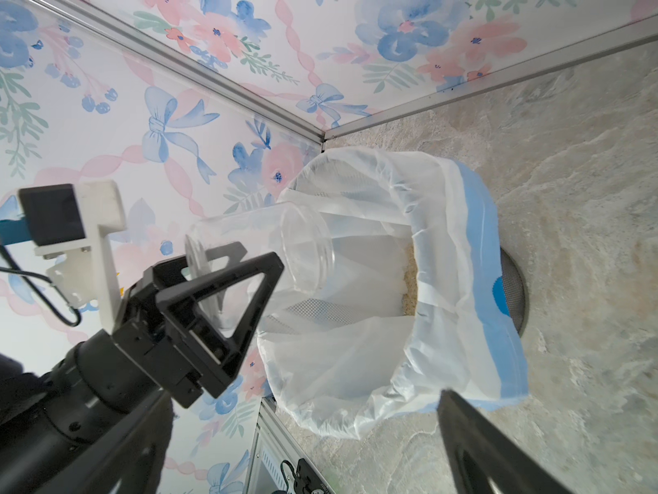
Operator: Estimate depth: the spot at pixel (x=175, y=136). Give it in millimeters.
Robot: 590 millimeters.
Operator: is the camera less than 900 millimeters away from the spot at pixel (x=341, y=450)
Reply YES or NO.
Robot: YES.
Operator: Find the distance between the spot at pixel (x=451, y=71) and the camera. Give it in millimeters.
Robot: 475 millimeters.
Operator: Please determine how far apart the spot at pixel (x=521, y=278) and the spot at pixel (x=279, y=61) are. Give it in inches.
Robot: 21.0 inches.
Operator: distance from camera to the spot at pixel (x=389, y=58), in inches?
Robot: 18.8 inches.
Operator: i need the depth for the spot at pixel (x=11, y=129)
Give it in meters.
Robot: 0.426 meters.
